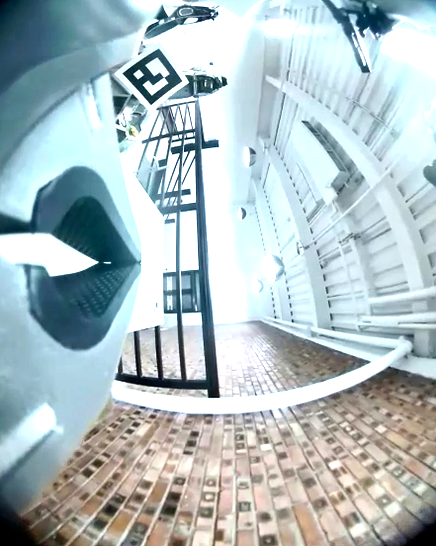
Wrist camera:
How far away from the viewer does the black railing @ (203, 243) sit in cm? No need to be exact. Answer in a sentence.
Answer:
The black railing @ (203, 243) appears at a camera distance of 112 cm.
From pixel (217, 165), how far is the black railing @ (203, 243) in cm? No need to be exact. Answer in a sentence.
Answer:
The estimated distance from the black railing @ (203, 243) to pixel (217, 165) is 489 cm.
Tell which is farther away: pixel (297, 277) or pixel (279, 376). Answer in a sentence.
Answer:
Given pixel (297, 277) and pixel (279, 376), the farther one from the lens is pixel (297, 277).
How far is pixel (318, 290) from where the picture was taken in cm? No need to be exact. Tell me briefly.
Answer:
Looking through the camera, pixel (318, 290) is about 250 cm away.
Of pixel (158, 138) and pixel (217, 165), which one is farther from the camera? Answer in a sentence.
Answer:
Comparing pixel (158, 138) and pixel (217, 165), the more distant object is pixel (217, 165).
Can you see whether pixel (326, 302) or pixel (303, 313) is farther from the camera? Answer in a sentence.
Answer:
In terms of distance to the camera, between pixel (326, 302) and pixel (303, 313) the larger belongs to pixel (303, 313).
